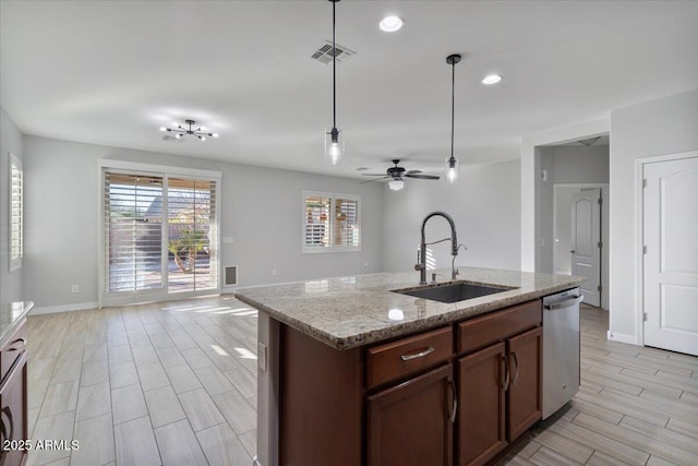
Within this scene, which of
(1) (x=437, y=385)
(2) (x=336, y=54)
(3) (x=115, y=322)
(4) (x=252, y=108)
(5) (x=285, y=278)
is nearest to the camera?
(1) (x=437, y=385)

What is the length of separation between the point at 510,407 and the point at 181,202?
5.90 m

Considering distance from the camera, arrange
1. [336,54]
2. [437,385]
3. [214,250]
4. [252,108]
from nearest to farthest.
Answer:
[437,385], [336,54], [252,108], [214,250]

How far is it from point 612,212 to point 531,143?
56.7 inches

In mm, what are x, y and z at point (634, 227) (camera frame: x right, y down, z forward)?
(3134, -60, 3617)

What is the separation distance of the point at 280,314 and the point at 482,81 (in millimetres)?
2781

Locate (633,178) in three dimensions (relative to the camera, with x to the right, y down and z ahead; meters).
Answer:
(3.13, -0.60, 3.63)

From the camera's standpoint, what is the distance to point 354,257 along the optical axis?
8.68 m

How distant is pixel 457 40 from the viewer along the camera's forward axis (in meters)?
2.34

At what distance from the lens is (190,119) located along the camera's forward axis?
4.08 metres

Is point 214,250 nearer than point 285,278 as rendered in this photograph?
Yes

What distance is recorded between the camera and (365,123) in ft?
13.8

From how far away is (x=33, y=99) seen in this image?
345 cm

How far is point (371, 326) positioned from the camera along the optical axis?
119 centimetres

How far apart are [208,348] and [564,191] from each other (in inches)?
286

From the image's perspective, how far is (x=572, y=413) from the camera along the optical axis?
2.28 metres

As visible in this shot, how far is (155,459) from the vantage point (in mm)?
1822

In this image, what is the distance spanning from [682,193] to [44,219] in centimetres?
800

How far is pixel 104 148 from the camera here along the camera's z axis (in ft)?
17.5

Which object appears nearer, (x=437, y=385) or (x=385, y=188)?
(x=437, y=385)

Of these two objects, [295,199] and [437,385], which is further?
[295,199]

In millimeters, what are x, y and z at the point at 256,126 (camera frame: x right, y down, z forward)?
(-1213, -1407, 4332)

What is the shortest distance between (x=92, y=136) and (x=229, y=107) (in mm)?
2706
